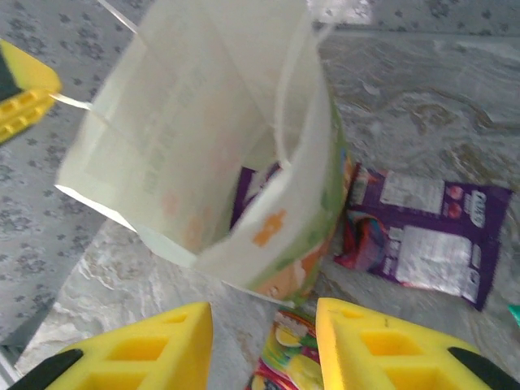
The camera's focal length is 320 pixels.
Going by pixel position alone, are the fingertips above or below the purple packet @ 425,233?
Below

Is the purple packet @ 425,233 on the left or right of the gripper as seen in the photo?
Right

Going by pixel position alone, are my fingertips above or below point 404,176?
Below

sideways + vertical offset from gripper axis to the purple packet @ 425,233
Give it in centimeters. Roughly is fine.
Right by 17 cm, down by 10 cm

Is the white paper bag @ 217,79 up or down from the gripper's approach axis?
Up

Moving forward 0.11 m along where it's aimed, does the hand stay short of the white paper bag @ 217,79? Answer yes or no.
Yes

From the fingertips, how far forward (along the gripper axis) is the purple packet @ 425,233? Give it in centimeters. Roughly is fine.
About 21 cm

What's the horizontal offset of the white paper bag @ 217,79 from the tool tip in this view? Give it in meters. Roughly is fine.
Left by 0.04 m

